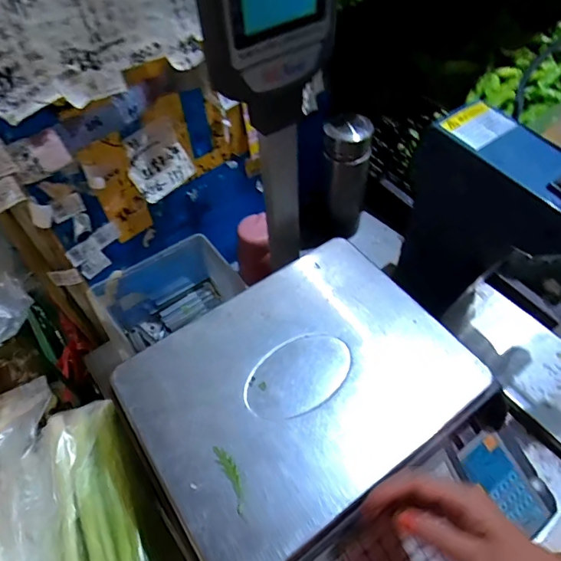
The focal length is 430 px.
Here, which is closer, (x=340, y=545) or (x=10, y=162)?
(x=340, y=545)

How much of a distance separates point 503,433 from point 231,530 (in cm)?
33.7

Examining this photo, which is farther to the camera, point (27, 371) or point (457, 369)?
point (27, 371)

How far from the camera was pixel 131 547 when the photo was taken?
45.8 cm

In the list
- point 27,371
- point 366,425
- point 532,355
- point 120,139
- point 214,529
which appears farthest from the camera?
point 27,371

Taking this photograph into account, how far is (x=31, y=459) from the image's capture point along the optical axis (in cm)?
52.8

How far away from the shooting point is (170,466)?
0.410 metres

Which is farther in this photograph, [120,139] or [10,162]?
[120,139]

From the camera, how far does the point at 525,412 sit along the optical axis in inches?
24.17

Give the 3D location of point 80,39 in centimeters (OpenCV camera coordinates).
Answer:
(-19.9, -23.9, 42.6)

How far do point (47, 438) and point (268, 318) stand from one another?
315mm

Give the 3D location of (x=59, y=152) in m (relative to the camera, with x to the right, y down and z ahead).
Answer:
(-0.241, -0.140, 0.468)

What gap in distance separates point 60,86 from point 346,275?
37.8 centimetres

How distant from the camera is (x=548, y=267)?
679mm

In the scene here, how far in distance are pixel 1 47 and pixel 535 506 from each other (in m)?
0.724

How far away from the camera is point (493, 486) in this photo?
49.3 centimetres

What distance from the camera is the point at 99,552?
46.4 centimetres

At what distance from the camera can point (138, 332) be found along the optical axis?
0.697 metres

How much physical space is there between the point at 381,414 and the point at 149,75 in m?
0.459

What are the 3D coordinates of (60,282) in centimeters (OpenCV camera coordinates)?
(-30.4, 0.3, 59.2)

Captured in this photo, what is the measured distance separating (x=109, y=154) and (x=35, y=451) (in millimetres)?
383

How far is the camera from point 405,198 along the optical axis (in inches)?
31.50

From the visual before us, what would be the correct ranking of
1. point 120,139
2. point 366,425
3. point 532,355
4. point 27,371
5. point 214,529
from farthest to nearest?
point 27,371, point 532,355, point 120,139, point 366,425, point 214,529
